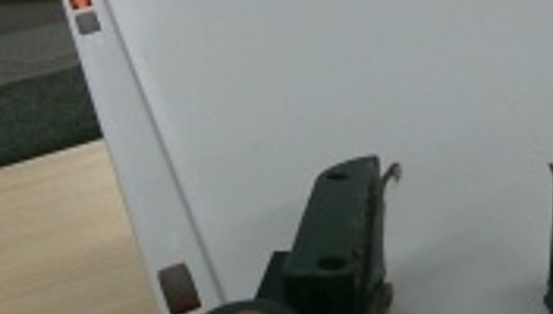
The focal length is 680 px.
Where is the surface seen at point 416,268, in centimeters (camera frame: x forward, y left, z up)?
(9.6, -2.0, -1.6)

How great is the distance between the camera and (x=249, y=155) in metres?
0.136

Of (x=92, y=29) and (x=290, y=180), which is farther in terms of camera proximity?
(x=92, y=29)

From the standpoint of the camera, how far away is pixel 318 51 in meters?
0.159

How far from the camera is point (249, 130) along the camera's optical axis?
0.466ft

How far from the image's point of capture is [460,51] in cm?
15.4

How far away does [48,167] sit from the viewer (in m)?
0.394

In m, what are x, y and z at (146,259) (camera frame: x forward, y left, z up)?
(0.117, 0.020, -0.017)

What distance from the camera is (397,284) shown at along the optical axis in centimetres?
9.4

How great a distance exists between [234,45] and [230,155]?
3.7 centimetres

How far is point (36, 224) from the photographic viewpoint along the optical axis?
0.364 meters

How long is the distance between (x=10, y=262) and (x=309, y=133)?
0.252 metres

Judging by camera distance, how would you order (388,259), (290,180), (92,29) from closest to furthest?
(388,259) → (290,180) → (92,29)

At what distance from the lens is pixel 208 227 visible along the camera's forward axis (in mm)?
123

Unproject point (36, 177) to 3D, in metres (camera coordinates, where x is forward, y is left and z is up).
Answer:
(0.389, 0.123, -0.011)

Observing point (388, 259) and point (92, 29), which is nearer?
point (388, 259)

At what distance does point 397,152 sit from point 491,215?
2.4cm

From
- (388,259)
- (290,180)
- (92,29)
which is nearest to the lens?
(388,259)

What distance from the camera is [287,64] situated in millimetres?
156

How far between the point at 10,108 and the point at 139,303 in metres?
1.269

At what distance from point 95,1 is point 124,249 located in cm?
18.8
